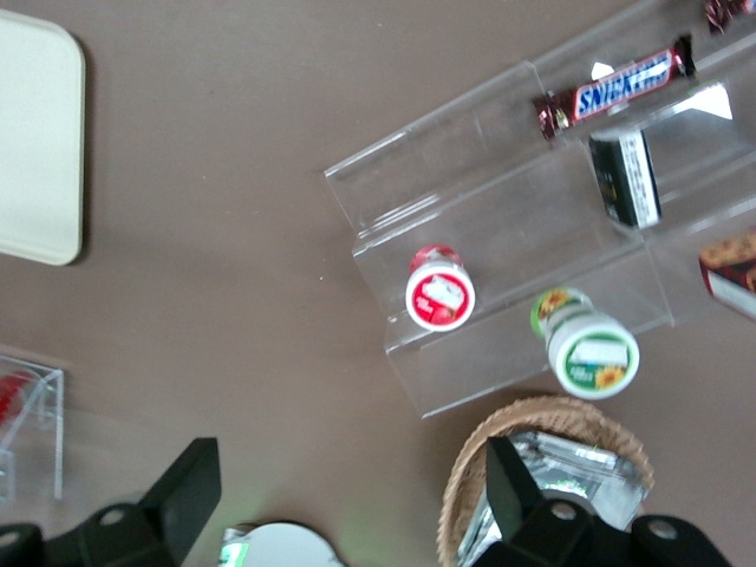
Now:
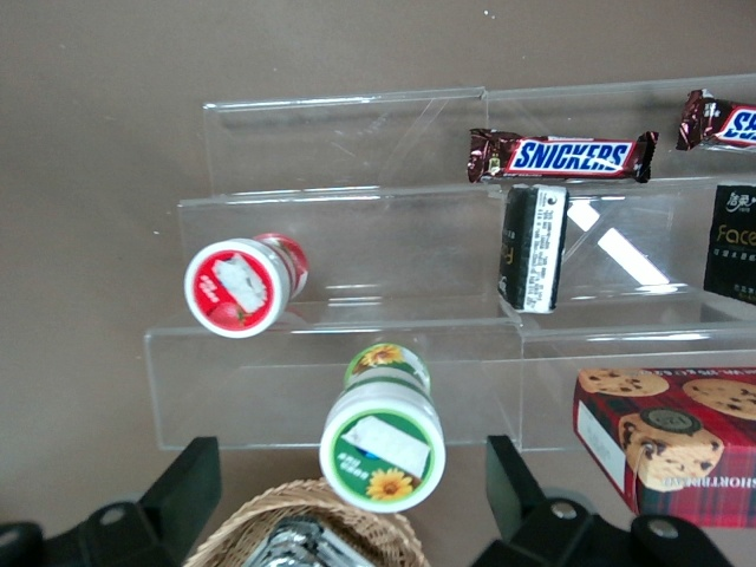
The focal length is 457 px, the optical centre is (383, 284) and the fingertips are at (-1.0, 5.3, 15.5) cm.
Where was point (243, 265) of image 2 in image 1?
[441, 280]
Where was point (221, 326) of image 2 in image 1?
[441, 325]
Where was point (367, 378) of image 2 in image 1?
[561, 319]
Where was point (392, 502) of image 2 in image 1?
[613, 386]
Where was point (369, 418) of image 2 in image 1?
[581, 343]
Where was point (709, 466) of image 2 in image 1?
out of view
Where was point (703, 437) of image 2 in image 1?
out of view
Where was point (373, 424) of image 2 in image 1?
[585, 345]
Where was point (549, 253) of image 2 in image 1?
[644, 179]
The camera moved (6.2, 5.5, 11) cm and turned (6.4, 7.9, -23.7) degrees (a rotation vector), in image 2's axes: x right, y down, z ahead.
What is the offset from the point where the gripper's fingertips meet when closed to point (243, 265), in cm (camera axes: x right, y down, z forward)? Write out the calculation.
Match in image 1: (441, 280)
Lens distortion: small
Without the rotation = (441, 280) rotated by (-6.4, -7.9, 23.7) degrees = (366, 341)
Disparity in x = 366 - 243 = 123 px
Pixels from centre = 366 - 383 = -17 px
Depth = (focal length · move right - pixels from centre · move ahead) / disparity = (457 · 6.2 - (-17) · 11) / 123 = (2833.4 - (-187)) / 123 = 3020.4 / 123 = 24.6 cm
Right of the camera = (x - centre x) · depth / focal length = (243 - 383) · 24.6 / 457 = -7.5 cm
Down from the camera = (y - centre y) · depth / focal length = (265 - 284) · 24.6 / 457 = -1.0 cm
From the fingertips = (right, down, depth) - fingertips = (-7.5, -1.0, 24.6) - (-1.0, 5.3, 15.5) = (-6.5, -6.3, 9.1) cm
Between the fingers? no
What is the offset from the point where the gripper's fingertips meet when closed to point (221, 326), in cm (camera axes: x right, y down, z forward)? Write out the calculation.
Match in image 1: (441, 325)
Lens distortion: small
Without the rotation = (441, 325) rotated by (-6.4, -7.9, 23.7) degrees = (348, 383)
Disparity in x = 348 - 221 = 127 px
Pixels from centre = 348 - 383 = -35 px
Depth = (focal length · move right - pixels from centre · move ahead) / disparity = (457 · 6.2 - (-35) · 11) / 127 = (2833.4 - (-385)) / 127 = 3218.4 / 127 = 25.3 cm
Right of the camera = (x - centre x) · depth / focal length = (221 - 383) · 25.3 / 457 = -9.0 cm
Down from the camera = (y - centre y) · depth / focal length = (326 - 284) · 25.3 / 457 = 2.3 cm
From the fingertips = (right, down, depth) - fingertips = (-9.0, 2.3, 25.3) - (-1.0, 5.3, 15.5) = (-8.0, -3.0, 9.8) cm
Between the fingers? no
